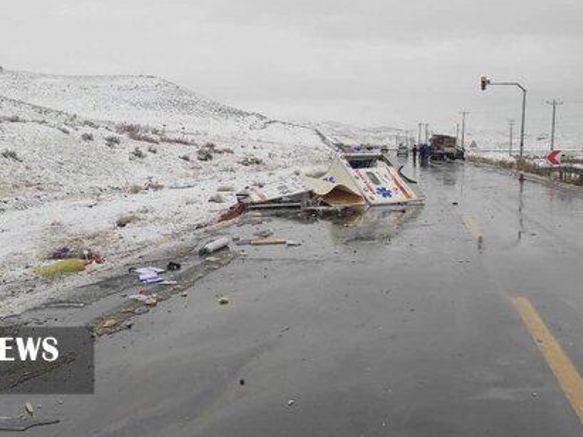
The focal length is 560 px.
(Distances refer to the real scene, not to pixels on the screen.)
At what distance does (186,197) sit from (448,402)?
16442mm

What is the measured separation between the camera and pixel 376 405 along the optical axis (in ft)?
12.4

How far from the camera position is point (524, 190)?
21.1 meters

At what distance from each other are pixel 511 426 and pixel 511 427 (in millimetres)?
19

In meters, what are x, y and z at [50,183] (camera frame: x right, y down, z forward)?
(-9.12, -1.33, 21.90)

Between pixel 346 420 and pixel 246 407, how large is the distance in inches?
27.8

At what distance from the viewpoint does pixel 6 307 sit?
6923 millimetres

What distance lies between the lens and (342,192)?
16.7 metres

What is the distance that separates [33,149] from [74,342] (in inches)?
899

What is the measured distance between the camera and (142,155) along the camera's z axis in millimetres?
31051

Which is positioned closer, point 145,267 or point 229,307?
point 229,307

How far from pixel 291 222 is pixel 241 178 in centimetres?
1645

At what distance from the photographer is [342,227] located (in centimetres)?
1220

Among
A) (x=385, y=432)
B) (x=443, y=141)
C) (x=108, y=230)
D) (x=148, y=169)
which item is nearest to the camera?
(x=385, y=432)

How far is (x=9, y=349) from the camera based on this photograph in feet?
17.8

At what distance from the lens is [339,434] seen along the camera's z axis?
3.41 m

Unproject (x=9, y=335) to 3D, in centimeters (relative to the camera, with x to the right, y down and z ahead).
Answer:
(-280, 116, 580)

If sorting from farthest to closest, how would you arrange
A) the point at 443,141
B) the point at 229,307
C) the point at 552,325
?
the point at 443,141, the point at 229,307, the point at 552,325

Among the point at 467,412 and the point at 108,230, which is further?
the point at 108,230

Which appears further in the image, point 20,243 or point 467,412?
point 20,243

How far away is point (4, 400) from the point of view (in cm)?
420

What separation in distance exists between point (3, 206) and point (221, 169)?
62.3 feet

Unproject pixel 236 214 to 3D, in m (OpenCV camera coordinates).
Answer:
(-1.50, -0.10, 15.49)
